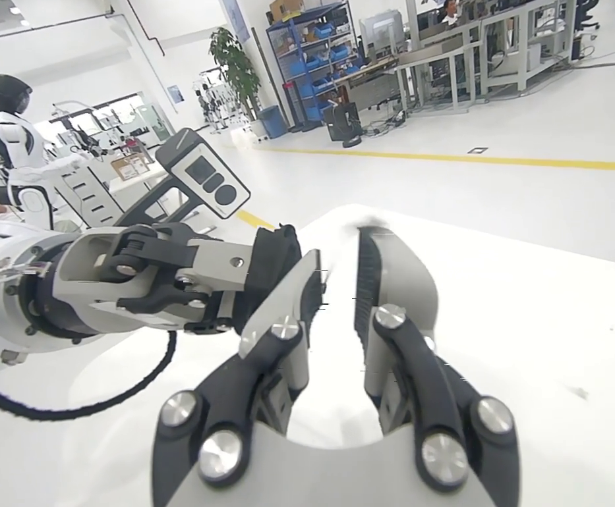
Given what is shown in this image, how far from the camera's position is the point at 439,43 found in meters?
3.173

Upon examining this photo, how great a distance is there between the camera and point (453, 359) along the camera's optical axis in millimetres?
292

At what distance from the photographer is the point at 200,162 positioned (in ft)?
0.730

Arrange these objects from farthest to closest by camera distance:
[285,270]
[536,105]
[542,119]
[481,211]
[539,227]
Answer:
[536,105] > [542,119] > [481,211] > [539,227] > [285,270]

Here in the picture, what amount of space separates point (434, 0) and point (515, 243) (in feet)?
13.500

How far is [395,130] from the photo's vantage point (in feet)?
10.913

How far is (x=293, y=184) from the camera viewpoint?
3021 mm

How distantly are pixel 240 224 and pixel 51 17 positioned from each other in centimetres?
591.3

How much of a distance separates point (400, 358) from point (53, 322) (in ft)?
0.653

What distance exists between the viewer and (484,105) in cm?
298.2

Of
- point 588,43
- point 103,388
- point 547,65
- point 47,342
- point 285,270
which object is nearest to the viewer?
point 285,270

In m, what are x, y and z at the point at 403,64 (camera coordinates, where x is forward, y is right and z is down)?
(3.389, 1.166, -2.287)

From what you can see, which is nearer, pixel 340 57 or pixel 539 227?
pixel 539 227

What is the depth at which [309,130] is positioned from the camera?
4.812 meters

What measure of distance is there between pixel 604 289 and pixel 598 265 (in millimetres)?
43

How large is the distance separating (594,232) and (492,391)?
145.4 cm

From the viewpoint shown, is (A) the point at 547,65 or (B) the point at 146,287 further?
(A) the point at 547,65

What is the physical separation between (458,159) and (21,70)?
6.899 m

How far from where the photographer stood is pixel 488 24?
8.945 feet

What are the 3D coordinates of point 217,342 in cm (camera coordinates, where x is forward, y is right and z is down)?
(43.8, -12.7, 12.7)

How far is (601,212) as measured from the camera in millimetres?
1248

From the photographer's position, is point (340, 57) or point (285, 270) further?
point (340, 57)

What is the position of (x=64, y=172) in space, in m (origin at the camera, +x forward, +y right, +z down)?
(2.520, -1.902, -0.649)
